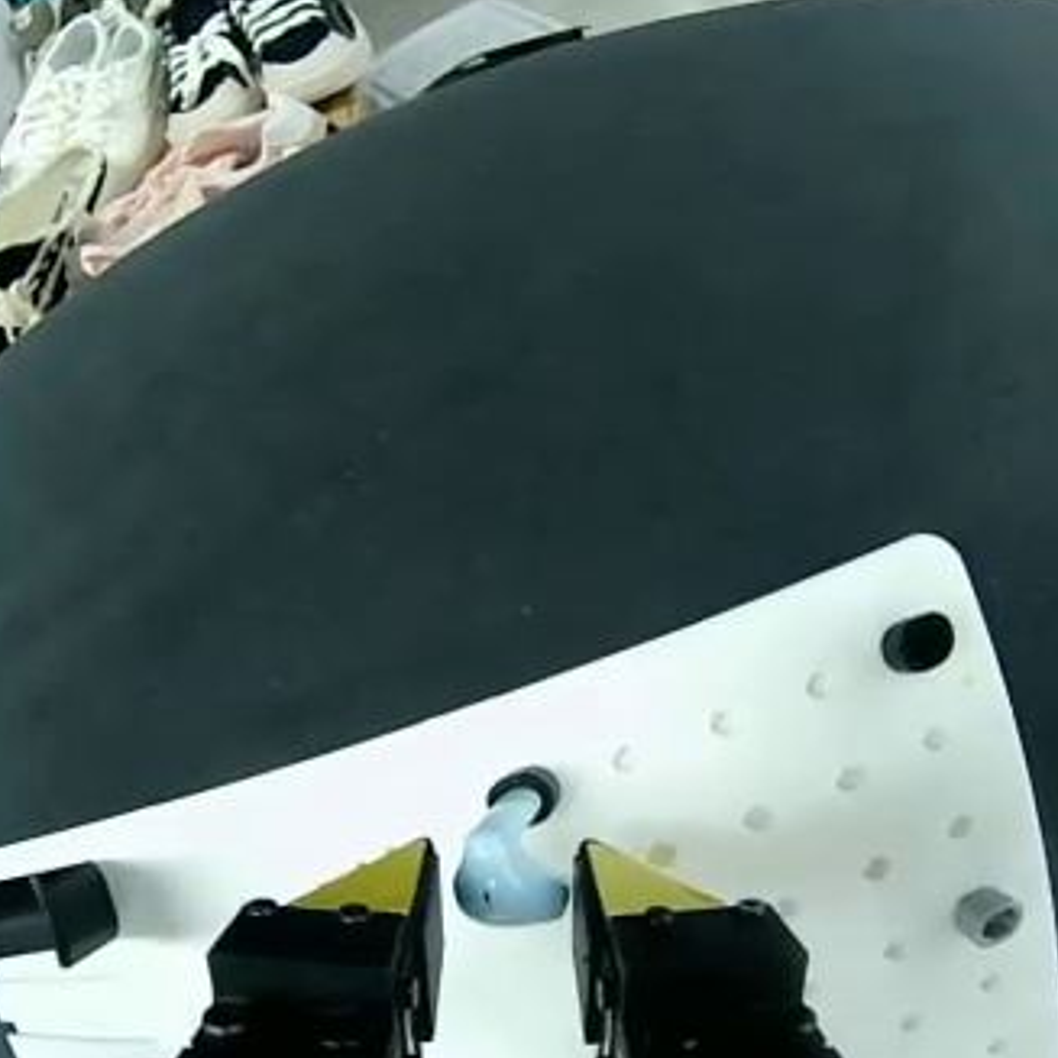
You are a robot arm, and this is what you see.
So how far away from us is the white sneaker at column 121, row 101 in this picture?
18.7in
